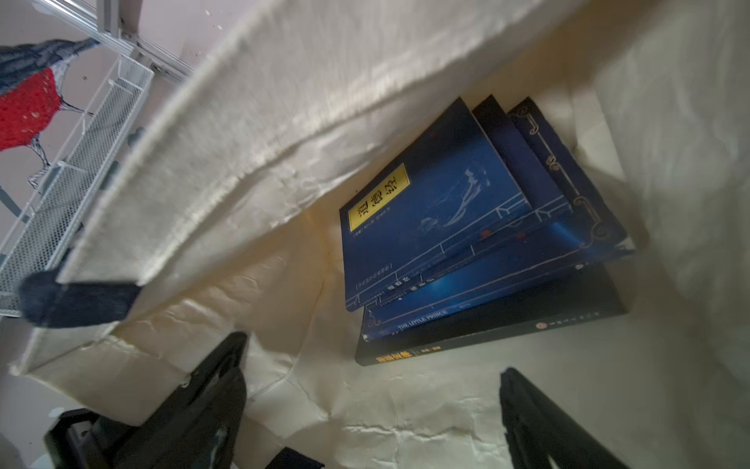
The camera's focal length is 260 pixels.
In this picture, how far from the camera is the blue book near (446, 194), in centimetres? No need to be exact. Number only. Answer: 23
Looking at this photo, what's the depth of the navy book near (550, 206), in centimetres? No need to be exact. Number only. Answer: 18
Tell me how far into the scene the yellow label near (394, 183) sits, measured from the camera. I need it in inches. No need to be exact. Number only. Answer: 11
